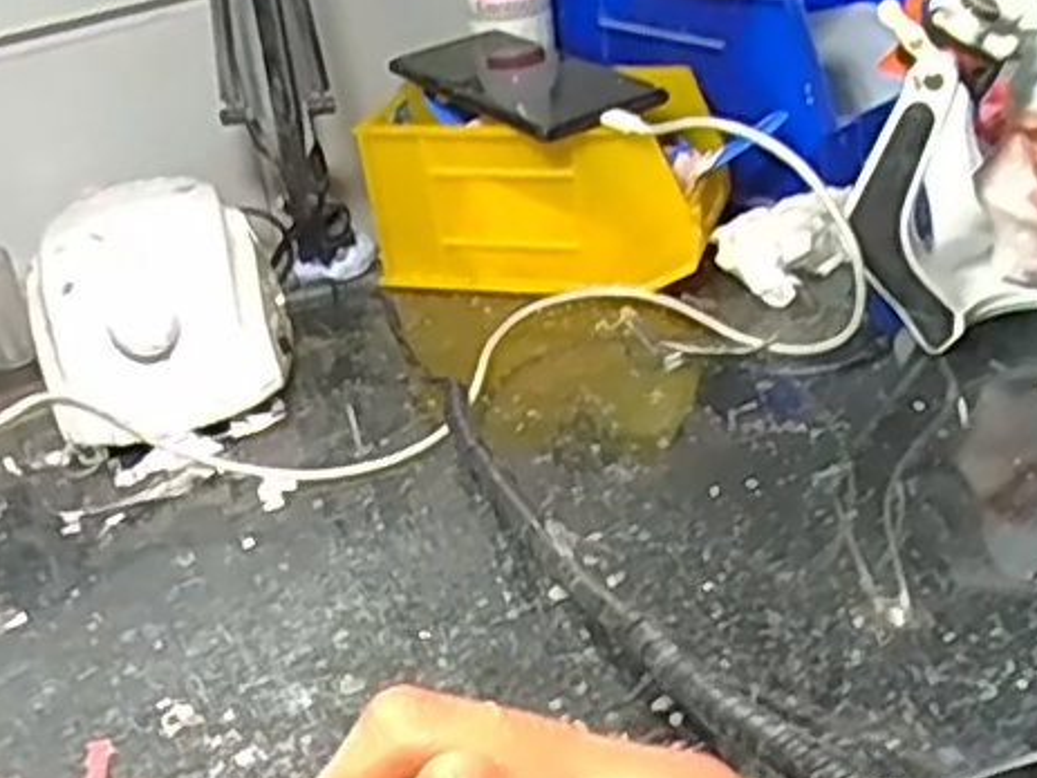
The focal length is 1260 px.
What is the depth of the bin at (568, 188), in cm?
65.5
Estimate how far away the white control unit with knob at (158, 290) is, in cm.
57.8
